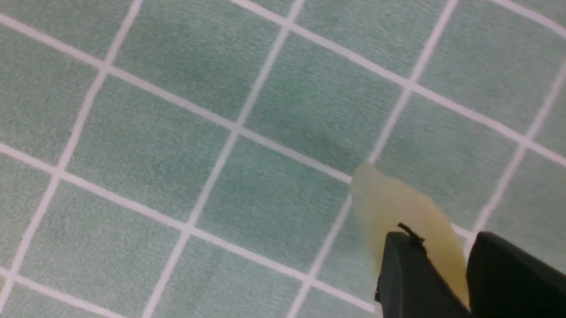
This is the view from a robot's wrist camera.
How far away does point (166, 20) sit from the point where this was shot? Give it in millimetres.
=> 139 mm.
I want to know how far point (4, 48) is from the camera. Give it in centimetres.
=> 13.6 cm.
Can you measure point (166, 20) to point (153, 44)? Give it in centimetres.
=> 1.0 cm.
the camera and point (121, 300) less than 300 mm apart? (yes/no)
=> Yes.
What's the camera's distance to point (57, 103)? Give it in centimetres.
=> 13.8 cm.
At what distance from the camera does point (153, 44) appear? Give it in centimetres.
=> 13.9 cm.
